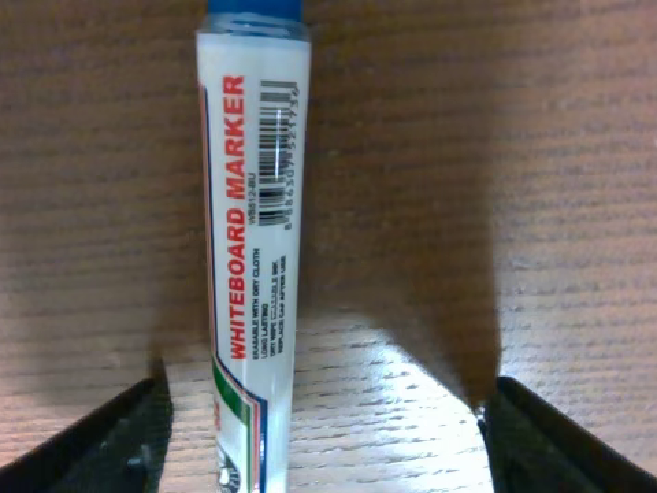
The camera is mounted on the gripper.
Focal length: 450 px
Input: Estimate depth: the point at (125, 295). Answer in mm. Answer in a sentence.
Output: From the lens, the point at (125, 295) is about 87 millimeters away.
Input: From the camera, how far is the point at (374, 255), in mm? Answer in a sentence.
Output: Measured from the camera, the point at (374, 255) is 85 millimeters away.
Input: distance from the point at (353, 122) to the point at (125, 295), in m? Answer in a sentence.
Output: The distance from the point at (353, 122) to the point at (125, 295) is 0.06 meters.
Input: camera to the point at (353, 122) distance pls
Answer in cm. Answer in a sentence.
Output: Measured from the camera, the point at (353, 122) is 8 centimeters away.
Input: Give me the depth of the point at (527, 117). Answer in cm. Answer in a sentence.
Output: Looking through the camera, the point at (527, 117) is about 8 centimeters away.
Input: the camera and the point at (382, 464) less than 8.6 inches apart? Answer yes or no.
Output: Yes
